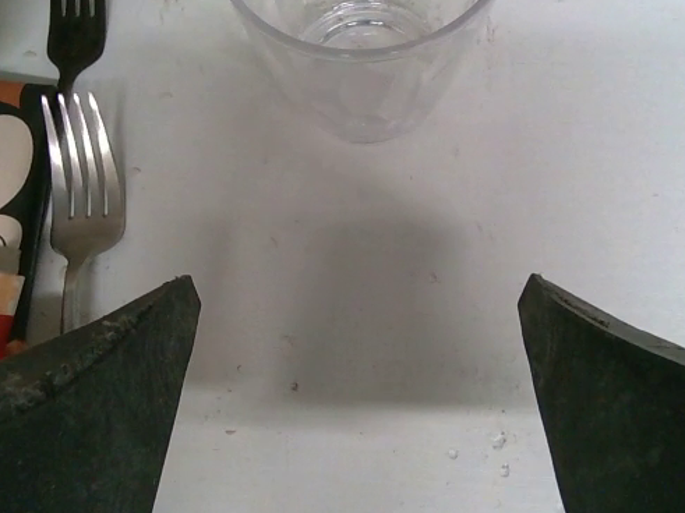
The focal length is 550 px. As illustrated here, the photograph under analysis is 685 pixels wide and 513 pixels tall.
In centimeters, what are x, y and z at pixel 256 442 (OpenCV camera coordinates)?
(-2.7, 5.9, 17.5)

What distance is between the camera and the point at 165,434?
12.7cm

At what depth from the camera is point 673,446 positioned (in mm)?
81

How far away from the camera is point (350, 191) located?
189 millimetres

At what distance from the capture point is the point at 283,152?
0.634 feet

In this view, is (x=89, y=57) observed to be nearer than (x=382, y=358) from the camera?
No

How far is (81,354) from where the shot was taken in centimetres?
9.6

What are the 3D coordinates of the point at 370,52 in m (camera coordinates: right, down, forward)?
(0.006, -0.046, 0.122)

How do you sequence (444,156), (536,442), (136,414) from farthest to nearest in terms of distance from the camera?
(444,156) > (536,442) > (136,414)

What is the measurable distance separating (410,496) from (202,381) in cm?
7.4

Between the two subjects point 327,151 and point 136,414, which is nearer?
point 136,414

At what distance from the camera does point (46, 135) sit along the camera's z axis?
19.2 centimetres

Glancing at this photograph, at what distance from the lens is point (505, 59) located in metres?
0.195

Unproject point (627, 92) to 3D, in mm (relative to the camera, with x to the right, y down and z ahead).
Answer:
(99, -57, 189)

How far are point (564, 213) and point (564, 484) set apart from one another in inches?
3.75

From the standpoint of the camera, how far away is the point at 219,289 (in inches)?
7.28

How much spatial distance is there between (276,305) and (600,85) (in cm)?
13.7

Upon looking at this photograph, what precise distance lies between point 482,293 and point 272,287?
0.226ft

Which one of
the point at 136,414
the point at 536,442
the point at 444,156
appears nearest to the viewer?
the point at 136,414

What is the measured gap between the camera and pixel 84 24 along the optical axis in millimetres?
206

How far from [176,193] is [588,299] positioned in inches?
5.64

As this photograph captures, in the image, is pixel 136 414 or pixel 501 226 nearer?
pixel 136 414

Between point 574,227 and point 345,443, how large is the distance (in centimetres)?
10.2
